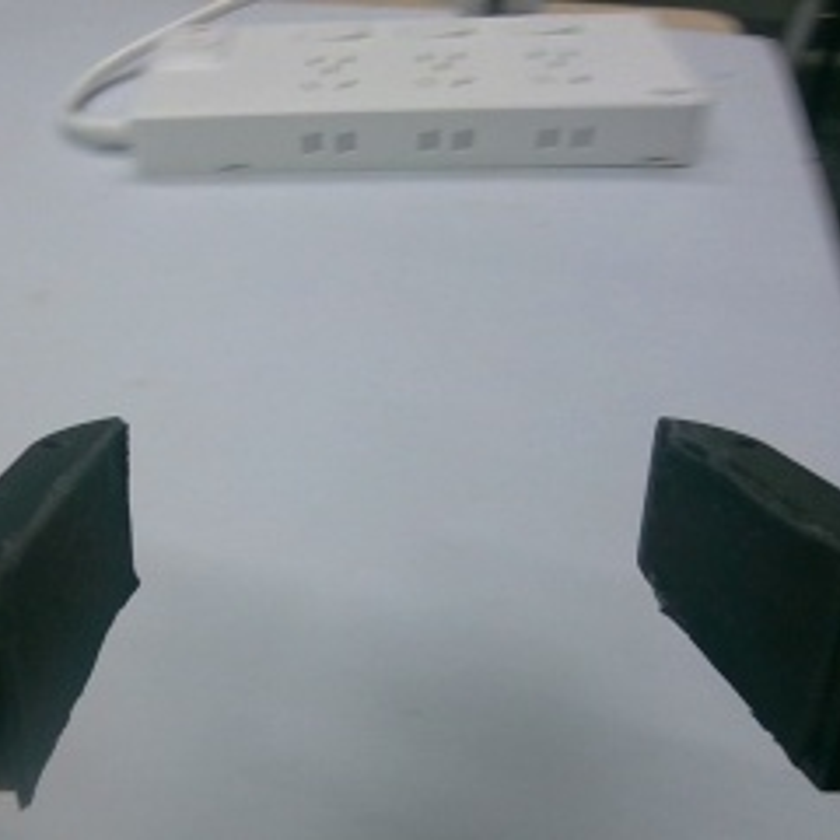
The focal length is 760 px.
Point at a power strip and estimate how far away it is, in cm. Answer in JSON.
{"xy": [537, 89], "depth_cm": 28.2}
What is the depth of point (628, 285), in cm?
23.8
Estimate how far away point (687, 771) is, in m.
0.14
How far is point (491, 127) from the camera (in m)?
0.28
